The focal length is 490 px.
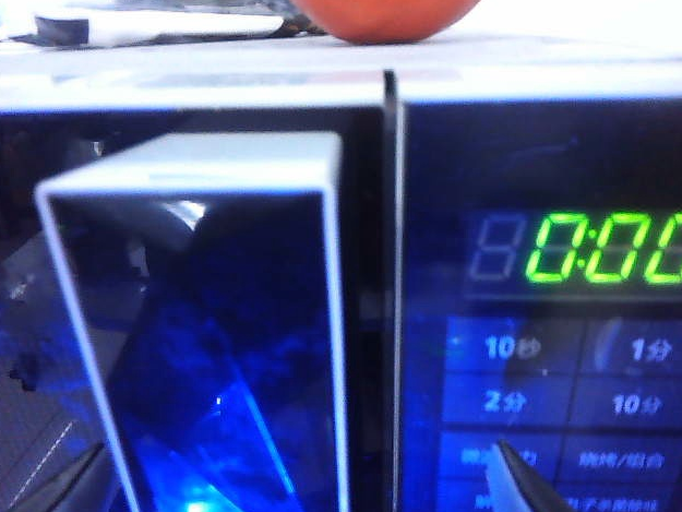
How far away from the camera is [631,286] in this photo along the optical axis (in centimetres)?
9.3

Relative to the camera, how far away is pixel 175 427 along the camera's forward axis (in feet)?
0.257

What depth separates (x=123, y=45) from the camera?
0.677ft

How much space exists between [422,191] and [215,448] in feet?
0.181

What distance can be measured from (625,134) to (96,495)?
0.105 metres

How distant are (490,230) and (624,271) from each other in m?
0.026

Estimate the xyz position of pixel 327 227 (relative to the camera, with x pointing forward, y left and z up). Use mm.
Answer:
(63, 2, 4)

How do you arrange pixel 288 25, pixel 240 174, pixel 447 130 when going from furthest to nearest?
1. pixel 288 25
2. pixel 447 130
3. pixel 240 174

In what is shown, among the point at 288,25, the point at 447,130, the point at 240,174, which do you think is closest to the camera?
the point at 240,174

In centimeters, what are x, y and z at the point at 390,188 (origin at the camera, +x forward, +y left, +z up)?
(8.8, -0.9, 1.2)

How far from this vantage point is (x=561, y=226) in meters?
0.089

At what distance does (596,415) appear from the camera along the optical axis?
0.105 meters

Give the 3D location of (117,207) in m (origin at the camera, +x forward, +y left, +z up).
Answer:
(0.062, 0.028, 0.006)

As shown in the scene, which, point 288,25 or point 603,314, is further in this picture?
point 288,25

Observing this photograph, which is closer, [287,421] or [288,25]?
[287,421]

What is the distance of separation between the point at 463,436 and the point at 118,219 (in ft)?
0.279

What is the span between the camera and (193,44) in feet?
0.703

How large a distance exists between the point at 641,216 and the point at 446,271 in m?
0.035

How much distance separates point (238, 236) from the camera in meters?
0.063

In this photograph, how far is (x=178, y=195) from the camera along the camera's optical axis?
6.1 cm

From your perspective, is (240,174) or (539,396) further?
(539,396)

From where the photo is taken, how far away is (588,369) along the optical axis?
10.1 cm
